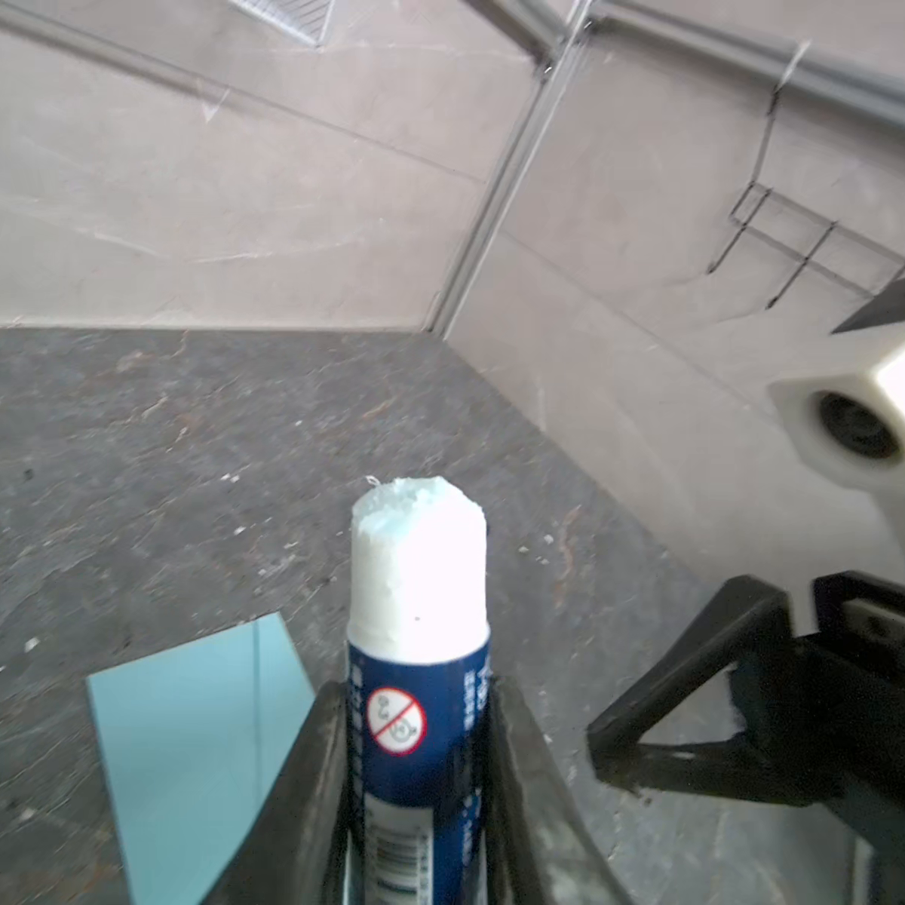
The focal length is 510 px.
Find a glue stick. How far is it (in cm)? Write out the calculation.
Position in the image: (418, 630)
Edges: (349, 691), (486, 691)
Size in pixels = 486 − 349 = 137 px
Real size ≈ 2.2 cm
Depth = focal length × real size / size in pixels = 510 × 2.2 / 137 = 8.2 cm
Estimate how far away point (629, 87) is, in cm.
66.0
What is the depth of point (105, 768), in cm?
24.4
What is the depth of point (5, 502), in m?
0.322
